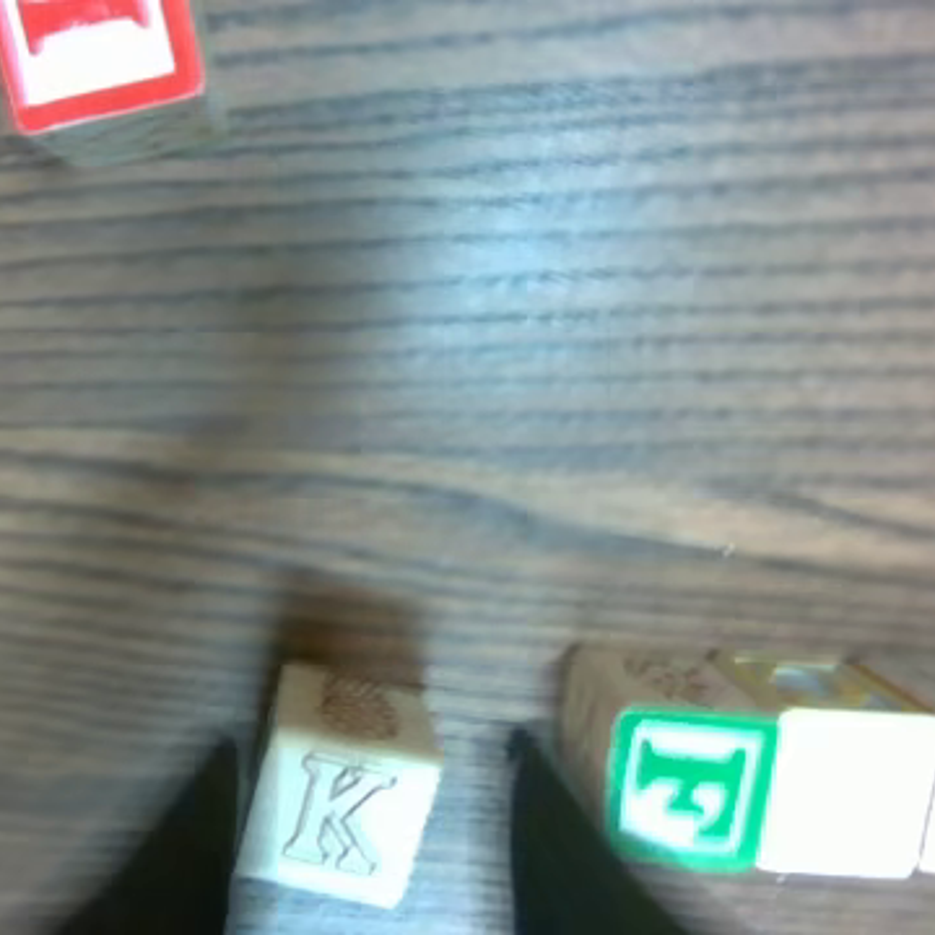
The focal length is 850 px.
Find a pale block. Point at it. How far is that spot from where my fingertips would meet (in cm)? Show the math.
Where the fingertips would meet: pixel (355, 768), depth ≈ 9.5 cm
Pale block: pixel (855, 775), depth ≈ 14.8 cm
Forward = object depth − fingertip depth = 14.8 − 9.5 = 5.3 cm
Right of the fingertips ≈ 8.8 cm
Down from the fingertips ≈ 2.0 cm
Total distance = √(forward² + right² + down²) = √(5.3² + 8.8² + 2.0²) = 10.5 cm
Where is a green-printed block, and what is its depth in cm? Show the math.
Position in the image: (692, 757)
Edge pixels: (610, 777), (767, 797)
Apparent size = √((767 − 610)² + (797 − 777)²) = 158 px
Physical size ≈ 2.9 cm
Distance from the camera = focal length × physical size / apparent size = 850 × 2.9 / 158 = 15.6 cm
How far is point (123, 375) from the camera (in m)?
0.163
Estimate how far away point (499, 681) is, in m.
0.175
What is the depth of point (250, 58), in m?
0.155
